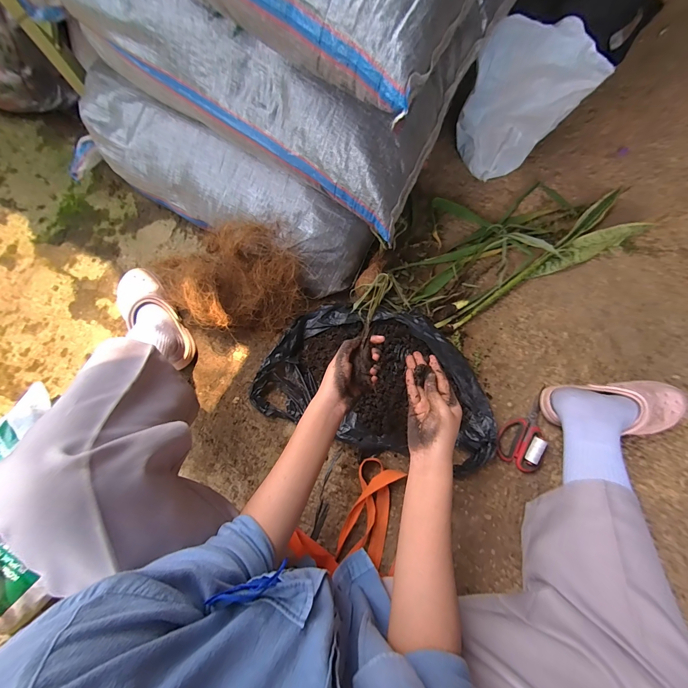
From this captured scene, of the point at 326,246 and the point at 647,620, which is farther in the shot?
the point at 326,246

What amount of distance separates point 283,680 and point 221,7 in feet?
2.472

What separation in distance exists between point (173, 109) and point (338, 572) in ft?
3.085

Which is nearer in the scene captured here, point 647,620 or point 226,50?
point 647,620

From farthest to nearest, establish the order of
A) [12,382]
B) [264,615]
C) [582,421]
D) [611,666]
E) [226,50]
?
[12,382] > [582,421] > [226,50] > [611,666] > [264,615]

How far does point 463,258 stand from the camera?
0.771 meters

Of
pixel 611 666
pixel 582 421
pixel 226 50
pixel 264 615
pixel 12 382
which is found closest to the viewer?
pixel 264 615

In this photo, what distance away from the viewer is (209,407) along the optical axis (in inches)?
26.86

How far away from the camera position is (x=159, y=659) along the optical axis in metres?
0.192

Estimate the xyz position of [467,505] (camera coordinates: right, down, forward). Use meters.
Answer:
(0.247, 0.323, 0.621)

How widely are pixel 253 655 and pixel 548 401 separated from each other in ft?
2.112

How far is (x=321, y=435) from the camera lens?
43.3cm

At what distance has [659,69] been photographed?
0.984 meters

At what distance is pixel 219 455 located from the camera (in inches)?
25.65

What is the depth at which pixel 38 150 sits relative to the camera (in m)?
0.938

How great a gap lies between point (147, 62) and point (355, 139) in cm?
40.1

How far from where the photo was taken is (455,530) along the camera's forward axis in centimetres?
60.7

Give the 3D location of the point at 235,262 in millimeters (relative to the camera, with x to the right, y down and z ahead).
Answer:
(-233, -174, 666)

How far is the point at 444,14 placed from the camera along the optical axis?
370mm

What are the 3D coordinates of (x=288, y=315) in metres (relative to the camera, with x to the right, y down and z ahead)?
(-0.127, -0.065, 0.707)

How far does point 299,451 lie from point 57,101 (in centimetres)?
133.9

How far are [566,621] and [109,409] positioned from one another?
63.4 cm

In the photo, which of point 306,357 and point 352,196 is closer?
point 352,196
